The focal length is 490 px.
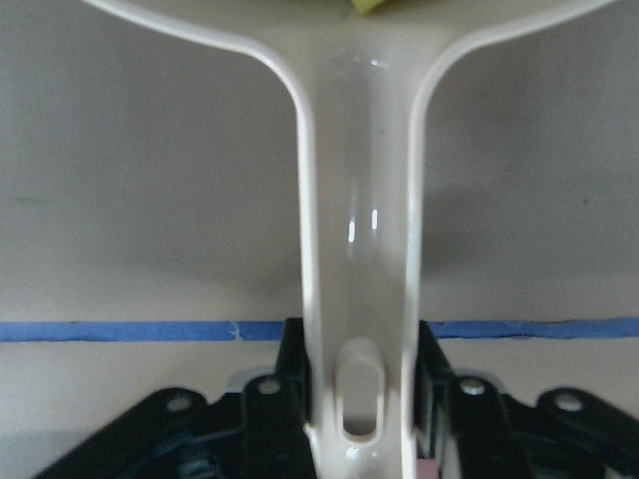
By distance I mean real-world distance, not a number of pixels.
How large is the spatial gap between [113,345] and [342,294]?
10.9 centimetres

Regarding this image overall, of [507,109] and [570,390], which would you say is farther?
[507,109]

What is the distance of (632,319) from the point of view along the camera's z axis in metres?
0.200

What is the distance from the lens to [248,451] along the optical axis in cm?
8.6

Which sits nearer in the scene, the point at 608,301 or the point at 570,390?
the point at 570,390

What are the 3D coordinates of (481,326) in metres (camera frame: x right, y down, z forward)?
(0.066, 0.035, 0.200)

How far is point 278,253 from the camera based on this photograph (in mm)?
189

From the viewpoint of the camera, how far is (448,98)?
173 mm

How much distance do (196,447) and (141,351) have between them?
0.114 m

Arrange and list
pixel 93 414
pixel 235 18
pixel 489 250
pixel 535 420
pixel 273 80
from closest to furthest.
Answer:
1. pixel 535 420
2. pixel 235 18
3. pixel 273 80
4. pixel 489 250
5. pixel 93 414

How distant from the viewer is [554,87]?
0.173 meters

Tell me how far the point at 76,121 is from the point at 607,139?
0.625 feet

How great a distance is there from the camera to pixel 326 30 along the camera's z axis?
138 mm

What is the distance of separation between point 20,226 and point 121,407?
0.281 feet

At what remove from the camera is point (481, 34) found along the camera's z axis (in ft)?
0.403

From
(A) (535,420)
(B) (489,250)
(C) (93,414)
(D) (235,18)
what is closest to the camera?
(A) (535,420)

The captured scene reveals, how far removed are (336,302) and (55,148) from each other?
11.6 centimetres

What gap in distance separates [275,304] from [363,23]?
108 millimetres

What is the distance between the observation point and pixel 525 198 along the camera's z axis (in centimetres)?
18.4

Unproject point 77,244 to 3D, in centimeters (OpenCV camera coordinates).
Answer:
(-9.2, 0.2, 18.8)

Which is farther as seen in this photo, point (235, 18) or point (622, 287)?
point (622, 287)

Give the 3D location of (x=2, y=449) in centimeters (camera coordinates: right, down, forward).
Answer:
(-14.0, 9.3, 21.5)

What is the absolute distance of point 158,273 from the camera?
0.191 metres
